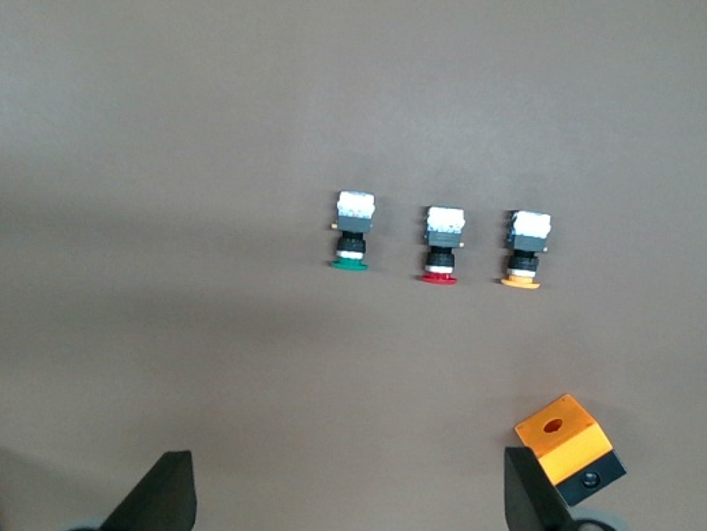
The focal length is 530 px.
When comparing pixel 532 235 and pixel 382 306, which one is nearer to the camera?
pixel 532 235

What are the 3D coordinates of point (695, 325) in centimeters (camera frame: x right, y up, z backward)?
(37.4, -6.6, -55.2)

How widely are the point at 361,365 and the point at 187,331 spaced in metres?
0.19

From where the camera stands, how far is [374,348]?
1.853 ft

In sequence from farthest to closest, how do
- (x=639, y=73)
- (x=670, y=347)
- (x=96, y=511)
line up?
1. (x=96, y=511)
2. (x=670, y=347)
3. (x=639, y=73)

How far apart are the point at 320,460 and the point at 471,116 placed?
402mm

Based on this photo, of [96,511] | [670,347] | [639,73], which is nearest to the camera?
[639,73]

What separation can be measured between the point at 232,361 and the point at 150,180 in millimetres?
203

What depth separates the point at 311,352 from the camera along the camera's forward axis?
0.57 meters

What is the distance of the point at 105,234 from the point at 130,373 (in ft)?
0.49

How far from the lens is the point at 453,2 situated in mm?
508

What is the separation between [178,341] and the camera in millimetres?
568

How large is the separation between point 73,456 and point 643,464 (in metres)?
0.64

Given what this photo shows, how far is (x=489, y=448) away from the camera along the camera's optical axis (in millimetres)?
579

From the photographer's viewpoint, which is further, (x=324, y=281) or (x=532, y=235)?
(x=324, y=281)

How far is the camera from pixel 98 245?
1.817 feet

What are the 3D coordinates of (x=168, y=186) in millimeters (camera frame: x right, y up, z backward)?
(-186, 80, -543)

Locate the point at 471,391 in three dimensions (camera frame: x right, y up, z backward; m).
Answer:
(0.129, -0.137, -0.570)

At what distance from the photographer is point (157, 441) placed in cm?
58.5

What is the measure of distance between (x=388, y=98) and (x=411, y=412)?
1.089 feet

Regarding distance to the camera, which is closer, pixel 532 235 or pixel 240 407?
pixel 532 235

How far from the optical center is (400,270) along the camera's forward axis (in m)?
0.55

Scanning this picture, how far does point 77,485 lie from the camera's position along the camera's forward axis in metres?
0.59
